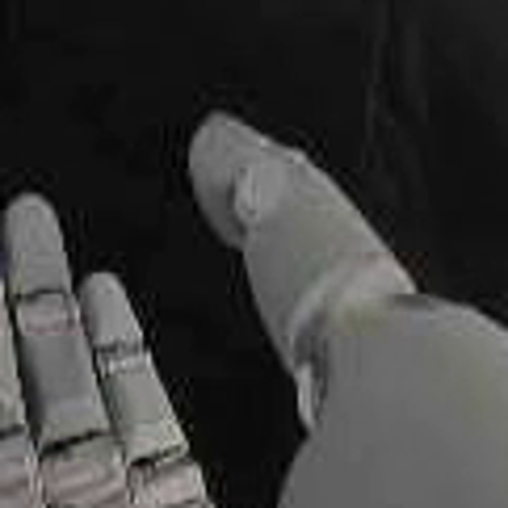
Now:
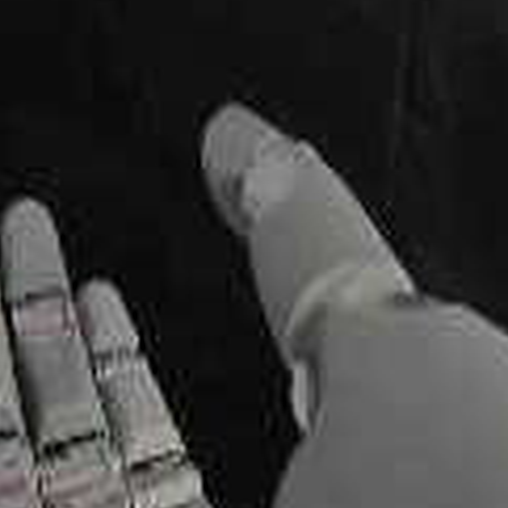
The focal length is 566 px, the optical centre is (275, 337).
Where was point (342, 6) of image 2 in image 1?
[317, 2]
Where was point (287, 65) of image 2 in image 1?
[259, 61]
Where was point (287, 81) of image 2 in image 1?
[259, 78]
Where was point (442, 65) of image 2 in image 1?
[420, 63]
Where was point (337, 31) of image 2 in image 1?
[312, 27]
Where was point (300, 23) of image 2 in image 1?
[273, 18]
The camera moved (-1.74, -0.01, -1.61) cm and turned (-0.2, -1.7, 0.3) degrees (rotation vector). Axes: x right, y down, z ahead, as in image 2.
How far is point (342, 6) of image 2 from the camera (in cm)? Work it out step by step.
In image 1: (317, 2)
Lens distortion: too large to triangulate
Depth by eye ≈ 75.8 cm
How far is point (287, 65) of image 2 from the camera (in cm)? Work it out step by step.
In image 1: (259, 61)
Lens distortion: too large to triangulate
Depth by eye ≈ 70.3 cm
